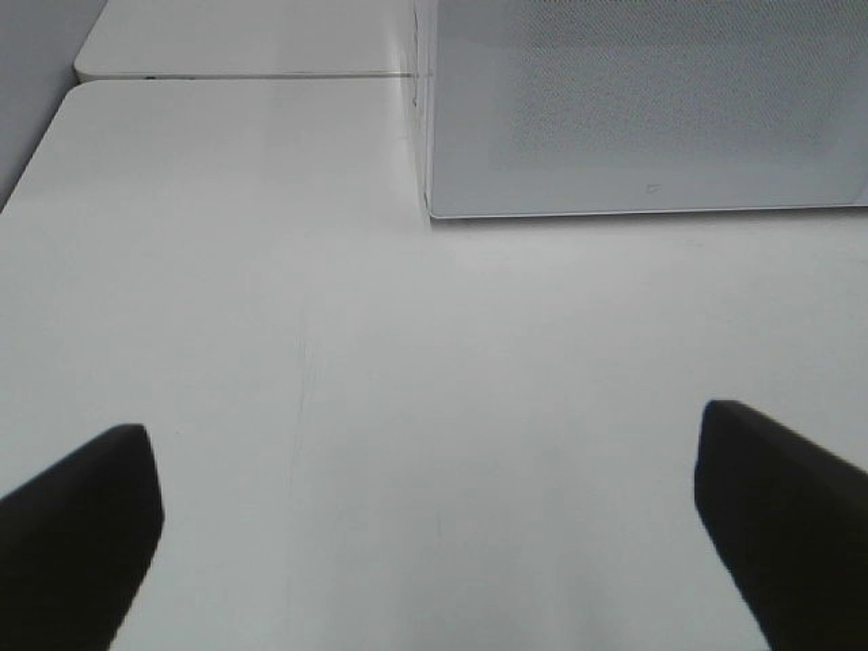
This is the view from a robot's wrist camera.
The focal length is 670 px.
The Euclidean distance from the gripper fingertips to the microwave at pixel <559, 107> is 388 mm.
